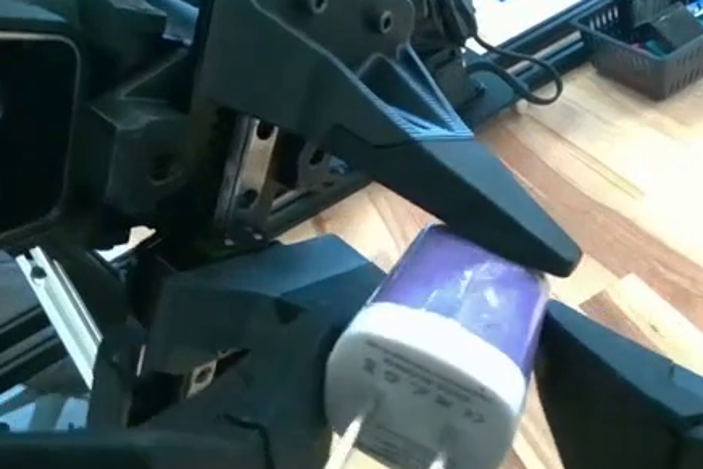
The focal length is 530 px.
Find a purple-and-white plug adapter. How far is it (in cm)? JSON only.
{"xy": [442, 361], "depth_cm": 7.5}
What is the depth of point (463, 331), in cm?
7.9
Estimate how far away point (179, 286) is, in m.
0.116
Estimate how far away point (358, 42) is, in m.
0.118
